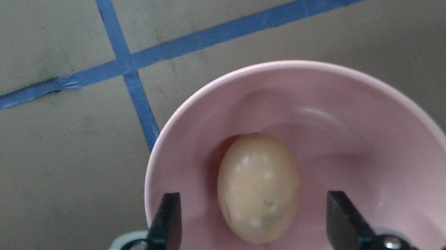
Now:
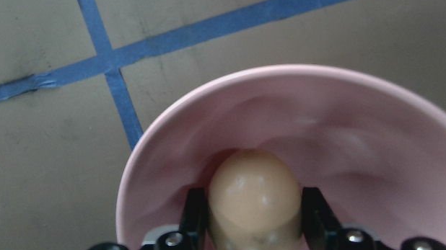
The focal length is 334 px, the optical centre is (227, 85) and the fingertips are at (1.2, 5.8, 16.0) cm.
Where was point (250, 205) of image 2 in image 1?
[255, 182]
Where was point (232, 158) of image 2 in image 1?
[239, 141]
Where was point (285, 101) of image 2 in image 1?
[281, 94]
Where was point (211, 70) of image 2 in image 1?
[217, 70]
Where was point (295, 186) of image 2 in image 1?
[294, 163]
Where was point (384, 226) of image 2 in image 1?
[366, 198]
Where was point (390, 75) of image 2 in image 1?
[367, 69]
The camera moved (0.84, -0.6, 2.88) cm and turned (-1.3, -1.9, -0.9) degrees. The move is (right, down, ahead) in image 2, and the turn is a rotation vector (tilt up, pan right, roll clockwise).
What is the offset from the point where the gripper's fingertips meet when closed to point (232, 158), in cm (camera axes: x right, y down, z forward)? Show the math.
In image 1: (239, 141)
Lens distortion: small
Without the rotation = (239, 141) rotated by (1.3, 1.9, 0.9) degrees = (249, 134)
Disparity in y = 134 - 158 = -24 px
Pixels from centre = 134 - 85 = 49 px
Depth = (focal length × move down - pixels from centre × move ahead) / disparity = (334 × (-0.6) - 49 × 2.88) / (-24) = (-200.4 - 141.12) / (-24) = -341.52 / (-24) = 14.2 cm
Right of the camera = (x - centre x) × depth / focal length = (232 - 227) × 14.2 / 334 = 0.2 cm
Down from the camera = (y - centre y) × depth / focal length = (158 - 85) × 14.2 / 334 = 3.1 cm
Offset = (right, down, depth) - fingertips = (0.2, 3.1, 14.2) - (1.2, 5.8, 16.0) = (-1.0, -2.7, -1.8) cm
Is that point where the fingertips would close? no
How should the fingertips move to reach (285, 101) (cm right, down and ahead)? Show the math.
In image 1: (281, 94)
Lens distortion: small
Without the rotation = (281, 94) rotated by (1.3, 1.9, 0.9) degrees = (292, 87)
Disparity in y = 87 - 101 = -14 px
Pixels from centre = 87 - 85 = 2 px
Depth = (focal length × move down - pixels from centre × move ahead) / disparity = (334 × (-0.6) - 2 × 2.88) / (-14) = (-200.4 - 5.76) / (-14) = -206.16 / (-14) = 14.7 cm
Right of the camera = (x - centre x) × depth / focal length = (285 - 227) × 14.7 / 334 = 2.6 cm
Down from the camera = (y - centre y) × depth / focal length = (101 - 85) × 14.7 / 334 = 0.7 cm
Offset = (right, down, depth) - fingertips = (2.6, 0.7, 14.7) - (1.2, 5.8, 16.0) = (1.4, -5.1, -1.3) cm
Is that point where the fingertips would close? no
